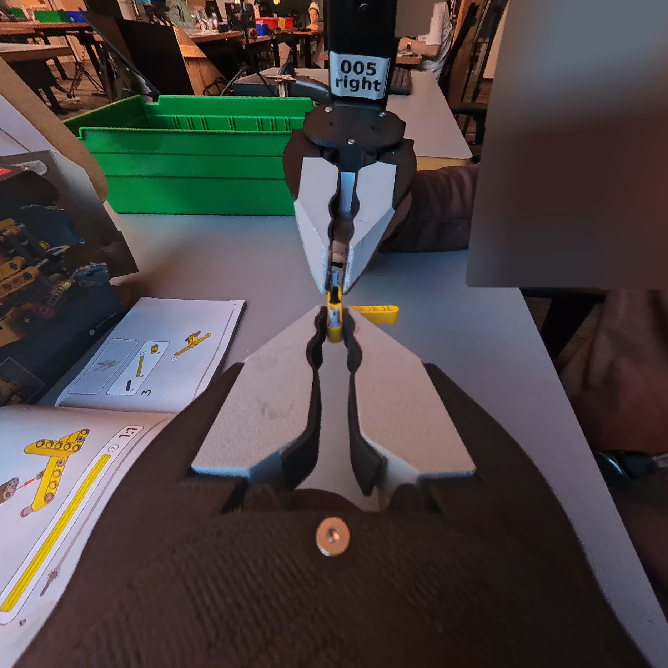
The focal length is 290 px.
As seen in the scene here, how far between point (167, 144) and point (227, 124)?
19.9cm

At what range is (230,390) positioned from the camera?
84mm

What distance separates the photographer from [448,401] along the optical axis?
8.0 cm

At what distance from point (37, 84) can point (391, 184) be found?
2.239m

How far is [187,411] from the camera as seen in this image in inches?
3.07

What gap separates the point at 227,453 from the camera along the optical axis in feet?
0.221

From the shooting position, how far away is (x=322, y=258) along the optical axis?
0.536ft

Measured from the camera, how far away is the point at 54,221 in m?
0.190

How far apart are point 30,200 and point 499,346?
0.348 meters

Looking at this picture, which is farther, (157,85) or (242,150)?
(157,85)

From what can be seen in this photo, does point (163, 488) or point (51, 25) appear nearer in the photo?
point (163, 488)

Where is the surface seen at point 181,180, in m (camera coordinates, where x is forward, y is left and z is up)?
(0.367, 0.192, 0.194)

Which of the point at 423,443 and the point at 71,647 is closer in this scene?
the point at 71,647

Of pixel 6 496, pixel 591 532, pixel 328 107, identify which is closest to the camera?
pixel 6 496

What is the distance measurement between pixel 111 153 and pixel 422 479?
0.468 metres

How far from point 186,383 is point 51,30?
5335 millimetres

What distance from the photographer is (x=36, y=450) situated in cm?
14.2

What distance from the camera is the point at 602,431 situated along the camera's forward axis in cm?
24.4

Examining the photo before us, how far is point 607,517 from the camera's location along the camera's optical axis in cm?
15.8

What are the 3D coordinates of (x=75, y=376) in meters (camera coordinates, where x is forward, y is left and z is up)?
(0.222, 0.197, -0.033)

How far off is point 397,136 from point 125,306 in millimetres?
277

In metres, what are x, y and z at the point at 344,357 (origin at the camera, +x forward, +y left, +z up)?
(0.236, -0.009, -0.019)

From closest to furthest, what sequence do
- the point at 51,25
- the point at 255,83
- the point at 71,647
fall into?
1. the point at 71,647
2. the point at 255,83
3. the point at 51,25
